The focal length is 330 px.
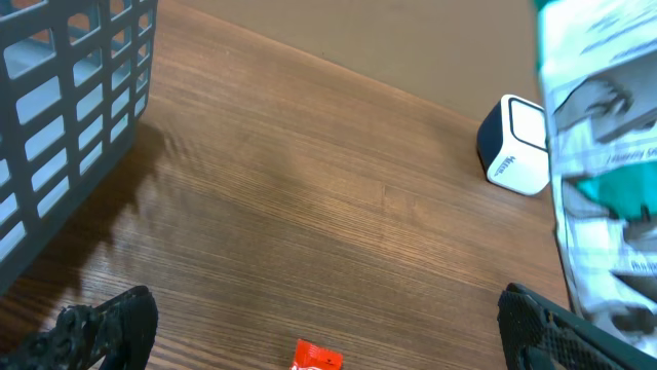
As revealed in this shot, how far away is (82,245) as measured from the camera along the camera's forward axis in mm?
226

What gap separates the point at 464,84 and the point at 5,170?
1.960 feet

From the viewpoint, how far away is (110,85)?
20.6cm

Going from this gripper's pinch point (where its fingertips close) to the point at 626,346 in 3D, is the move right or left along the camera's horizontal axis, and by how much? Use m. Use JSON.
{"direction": "right", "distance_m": 0.058}

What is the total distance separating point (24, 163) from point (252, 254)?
152 millimetres

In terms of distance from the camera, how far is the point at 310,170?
36.1 cm

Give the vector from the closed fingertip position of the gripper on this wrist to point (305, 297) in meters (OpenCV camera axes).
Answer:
(-0.018, 0.052, 0.159)

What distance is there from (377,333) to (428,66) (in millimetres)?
465

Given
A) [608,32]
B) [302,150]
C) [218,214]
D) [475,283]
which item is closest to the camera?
[608,32]

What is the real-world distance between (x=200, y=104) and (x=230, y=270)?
21.6 centimetres

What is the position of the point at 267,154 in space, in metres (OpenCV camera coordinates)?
(-0.067, -0.033, 0.356)

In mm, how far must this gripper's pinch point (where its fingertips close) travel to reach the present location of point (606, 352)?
63

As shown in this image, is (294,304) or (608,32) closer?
(608,32)

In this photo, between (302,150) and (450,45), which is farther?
(450,45)

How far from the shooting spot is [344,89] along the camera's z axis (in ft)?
1.716

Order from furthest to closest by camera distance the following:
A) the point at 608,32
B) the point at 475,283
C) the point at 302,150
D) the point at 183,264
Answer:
the point at 302,150
the point at 475,283
the point at 183,264
the point at 608,32

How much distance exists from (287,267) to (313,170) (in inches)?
5.02

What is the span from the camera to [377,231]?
0.329m

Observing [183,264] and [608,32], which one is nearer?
[608,32]

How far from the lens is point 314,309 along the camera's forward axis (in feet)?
0.819

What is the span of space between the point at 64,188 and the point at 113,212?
0.172 ft

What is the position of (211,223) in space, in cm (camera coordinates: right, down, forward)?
(-9.7, 3.1, 27.3)

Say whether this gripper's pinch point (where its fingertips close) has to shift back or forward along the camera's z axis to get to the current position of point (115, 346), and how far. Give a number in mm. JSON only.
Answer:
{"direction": "back", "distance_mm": 19}

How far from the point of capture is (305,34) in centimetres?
56.2

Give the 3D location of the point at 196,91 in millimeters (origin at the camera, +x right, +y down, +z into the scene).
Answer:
(-158, -111, 394)

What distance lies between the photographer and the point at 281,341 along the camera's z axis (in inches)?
8.89

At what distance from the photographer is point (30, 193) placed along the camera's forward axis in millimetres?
167
